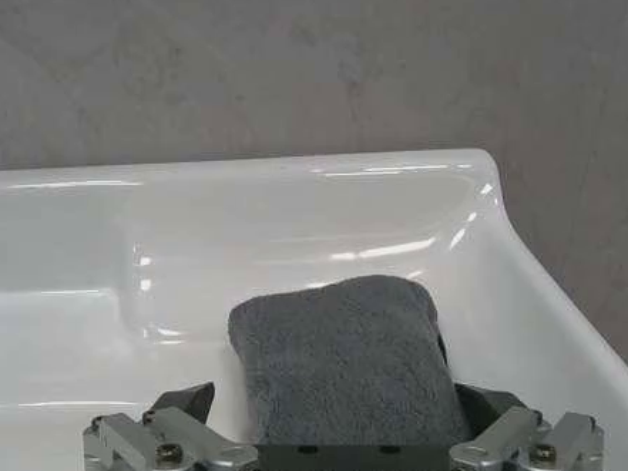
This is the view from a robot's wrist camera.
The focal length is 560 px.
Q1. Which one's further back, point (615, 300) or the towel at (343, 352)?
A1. point (615, 300)

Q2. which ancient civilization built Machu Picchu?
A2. The Inca built it in the 15th century.

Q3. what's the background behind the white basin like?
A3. It's a plain grey-brown surface with some faint blotches.

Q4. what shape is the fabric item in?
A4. It's a roughly square, puffy bundle with rounded corners.

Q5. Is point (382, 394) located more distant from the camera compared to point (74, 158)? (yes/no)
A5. no

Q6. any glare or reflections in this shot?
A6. yes, bright highlights on glossy white

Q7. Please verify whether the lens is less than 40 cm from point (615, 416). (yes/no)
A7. yes

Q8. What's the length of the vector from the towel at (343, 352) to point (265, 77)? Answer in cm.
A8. 17.0 cm

